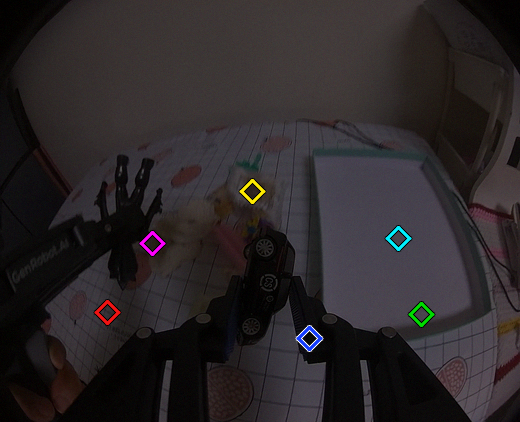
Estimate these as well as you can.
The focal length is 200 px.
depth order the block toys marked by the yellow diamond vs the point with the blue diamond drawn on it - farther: The block toys marked by the yellow diamond.
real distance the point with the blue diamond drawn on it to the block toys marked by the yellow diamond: 10.1in.
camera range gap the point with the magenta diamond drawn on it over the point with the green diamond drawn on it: 3.5in.
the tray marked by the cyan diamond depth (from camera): 9.3in.
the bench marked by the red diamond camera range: 9.2in.
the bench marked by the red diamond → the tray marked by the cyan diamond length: 18.2in.
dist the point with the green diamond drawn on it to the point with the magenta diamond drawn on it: 14.8in.
